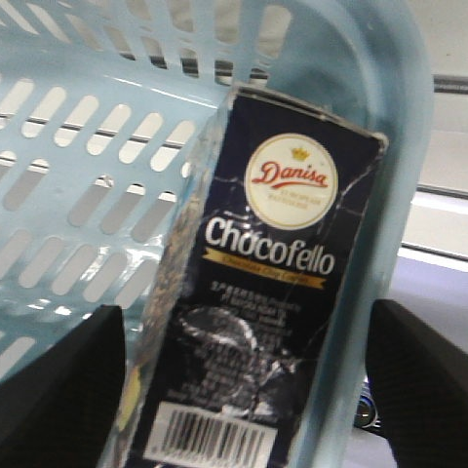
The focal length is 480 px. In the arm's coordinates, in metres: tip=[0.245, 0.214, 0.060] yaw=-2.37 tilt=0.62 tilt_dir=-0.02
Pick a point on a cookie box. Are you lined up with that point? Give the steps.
Cookie box: pixel (263, 292)
Where the gripper would land, going straight down: (245, 341)
Gap right in the picture ≈ 0.004 m
Gap up in the picture ≈ 0.013 m
Picture right, in the arm's axes = (cos(yaw), sin(yaw)) = (cos(-2.37), sin(-2.37)) = (-0.717, -0.697)
Picture up, in the arm's axes = (-sin(yaw), cos(yaw)) = (0.697, -0.717)
Move = gap right × picture right + gap up × picture up = 0.004 × (-0.717, -0.697) + 0.013 × (0.697, -0.717) = (0.006, -0.012) m
Target = tip + move = (0.245, 0.214) + (0.006, -0.012) = (0.251, 0.202) m
Distance to move = √(0.006² + (-0.012)²) = 0.013 m
Lined up (within 0.02 m)? 0.013 < 0.02, so yes
